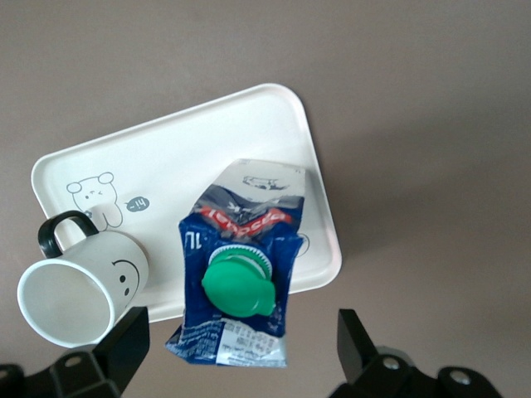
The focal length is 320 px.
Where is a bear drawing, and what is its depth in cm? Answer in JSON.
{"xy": [94, 195], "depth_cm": 36.1}
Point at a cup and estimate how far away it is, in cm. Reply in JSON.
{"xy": [75, 293], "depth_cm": 34.8}
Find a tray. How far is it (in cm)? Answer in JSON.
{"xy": [144, 173], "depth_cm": 34.7}
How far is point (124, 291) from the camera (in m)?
0.321
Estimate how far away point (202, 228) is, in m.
0.158
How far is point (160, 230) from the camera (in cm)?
36.5
